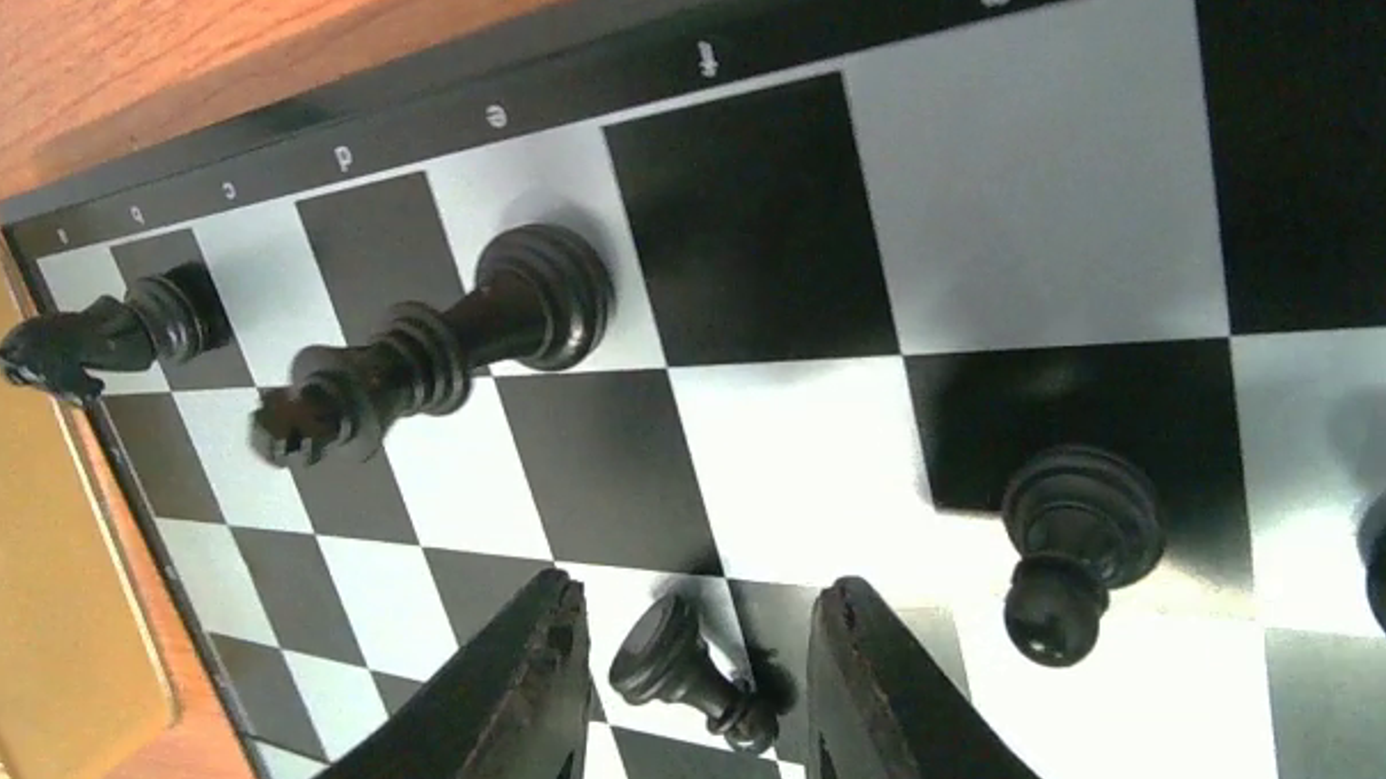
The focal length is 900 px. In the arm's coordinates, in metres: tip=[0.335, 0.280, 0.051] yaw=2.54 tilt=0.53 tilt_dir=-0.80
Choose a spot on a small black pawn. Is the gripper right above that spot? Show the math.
Small black pawn: pixel (663, 663)
Spot straight below the gripper: (797, 505)
Gap right in the image: about -0.014 m
Gap up in the image: about -0.024 m
Image right, in the arm's axes = (cos(yaw), sin(yaw)) = (cos(2.54), sin(2.54)) = (-0.824, 0.566)
Image up, in the arm's axes = (-sin(yaw), cos(yaw)) = (-0.566, -0.824)
Move = gap right * image right + gap up * image up = -0.014 * (-0.824, 0.566) + (-0.024) * (-0.566, -0.824) = (0.025, 0.012) m
Goal = tip + move = (0.335, 0.280) + (0.025, 0.012) = (0.360, 0.292) m
Distance to move = sqrt(0.025^2 + 0.012^2) = 0.028 m
Lined up (within 0.02 m)? 0.028 >= 0.02, so no
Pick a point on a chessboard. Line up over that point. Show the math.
Chessboard: pixel (1020, 184)
Spot straight below the gripper: (797, 505)
Gap right in the image: about 0.023 m
Gap up in the image: about 0.044 m
Image right, in the arm's axes = (cos(yaw), sin(yaw)) = (cos(2.54), sin(2.54)) = (-0.824, 0.566)
Image up, in the arm's axes = (-sin(yaw), cos(yaw)) = (-0.566, -0.824)
Move = gap right * image right + gap up * image up = 0.023 * (-0.824, 0.566) + 0.044 * (-0.566, -0.824) = (-0.044, -0.023) m
Goal = tip + move = (0.335, 0.280) + (-0.044, -0.023) = (0.291, 0.257) m
Distance to move = sqrt((-0.044)^2 + (-0.023)^2) = 0.050 m
Lined up already (within 0.02 m)? 0.050 >= 0.02, so no
